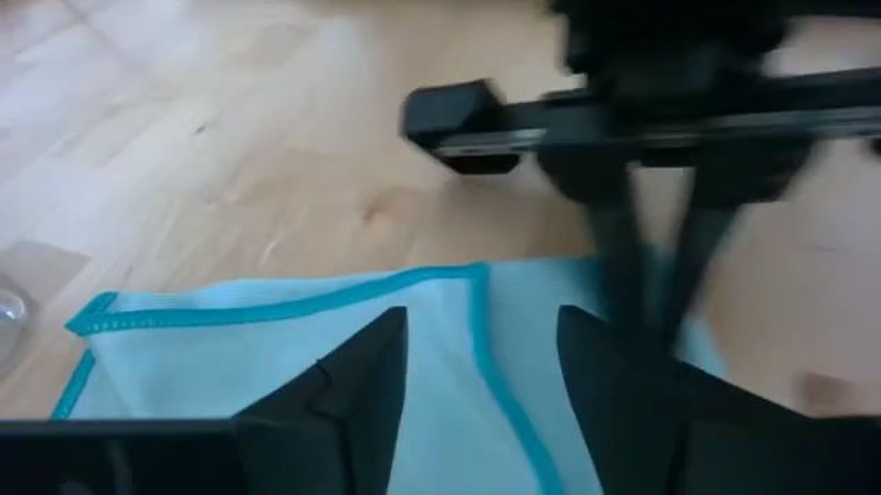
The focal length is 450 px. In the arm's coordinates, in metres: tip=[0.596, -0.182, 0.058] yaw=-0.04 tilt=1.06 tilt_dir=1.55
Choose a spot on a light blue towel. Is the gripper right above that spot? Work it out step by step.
Light blue towel: pixel (194, 351)
Going straight down, the gripper lands at: (481, 405)
Offset right in the picture ~ -0.107 m
Offset up in the picture ~ 0.024 m
Picture right, in the arm's axes = (cos(yaw), sin(yaw)) = (cos(-0.04), sin(-0.04)) = (0.999, -0.040)
Picture up, in the arm's axes = (-sin(yaw), cos(yaw)) = (0.040, 0.999)
Move = offset right * picture right + offset up * picture up = -0.107 * (0.999, -0.040) + 0.024 * (0.040, 0.999) = (-0.106, 0.028) m
New position = tip + move = (0.596, -0.182) + (-0.106, 0.028) = (0.490, -0.154) m
Length of the move = sqrt((-0.106)**2 + 0.028**2) = 0.110 m
Lined up (within 0.02 m)? 0.110 >= 0.02, so no
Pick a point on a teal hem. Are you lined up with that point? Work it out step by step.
Teal hem: pixel (92, 322)
Going straight down, the gripper lands at: (481, 405)
Offset right in the picture ~ -0.153 m
Offset up in the picture ~ 0.036 m
Picture right, in the arm's axes = (cos(yaw), sin(yaw)) = (cos(-0.04), sin(-0.04)) = (0.999, -0.040)
Picture up, in the arm's axes = (-sin(yaw), cos(yaw)) = (0.040, 0.999)
Move = offset right * picture right + offset up * picture up = -0.153 * (0.999, -0.040) + 0.036 * (0.040, 0.999) = (-0.151, 0.042) m
New position = tip + move = (0.596, -0.182) + (-0.151, 0.042) = (0.445, -0.140) m
Length of the move = sqrt((-0.151)**2 + 0.042**2) = 0.157 m
Lined up (within 0.02 m)? 0.157 >= 0.02, so no
